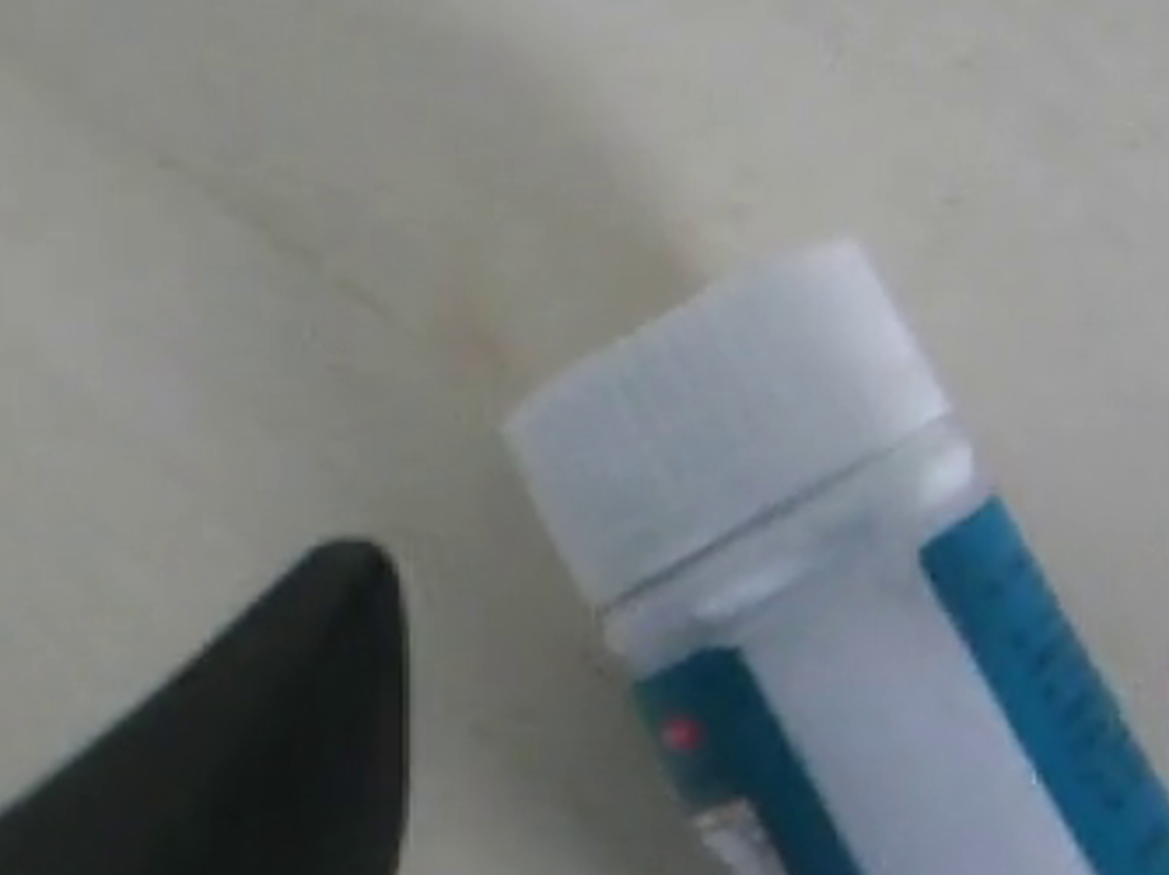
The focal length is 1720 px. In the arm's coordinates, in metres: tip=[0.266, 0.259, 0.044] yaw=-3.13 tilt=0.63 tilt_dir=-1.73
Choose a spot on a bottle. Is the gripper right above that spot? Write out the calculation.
Bottle: pixel (873, 722)
Spot straight below the gripper: (794, 653)
Error right in the picture ≈ 0.006 m
Error up in the picture ≈ -0.004 m
Picture right, in the arm's axes = (cos(yaw), sin(yaw)) = (cos(-3.13), sin(-3.13)) = (-1.000, -0.012)
Picture up, in the arm's axes = (-sin(yaw), cos(yaw)) = (0.012, -1.000)
Move = error right × picture right + error up × picture up = 0.006 × (-1.000, -0.012) + (-0.004) × (0.012, -1.000) = (-0.006, 0.004) m
New position = tip + move = (0.266, 0.259) + (-0.006, 0.004) = (0.260, 0.263) m
Distance to move = √((-0.006)² + 0.004²) = 0.007 m
Lined up (within 0.02 m)? 0.007 < 0.02, so yes
